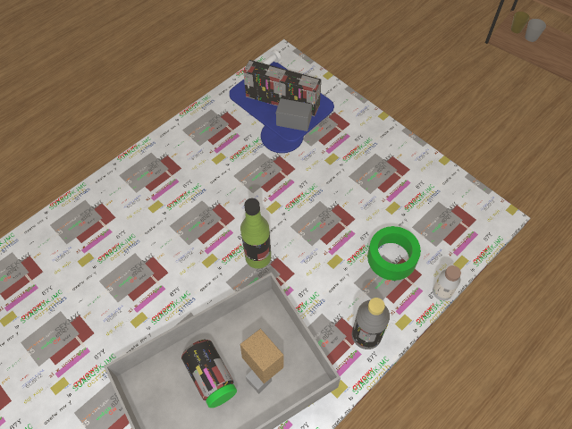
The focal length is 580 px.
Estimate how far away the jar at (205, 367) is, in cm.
112.5
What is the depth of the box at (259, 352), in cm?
114.7
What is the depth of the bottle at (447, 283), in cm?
118.8
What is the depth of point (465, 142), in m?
2.499
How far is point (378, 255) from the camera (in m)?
1.272
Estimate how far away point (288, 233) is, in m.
1.356
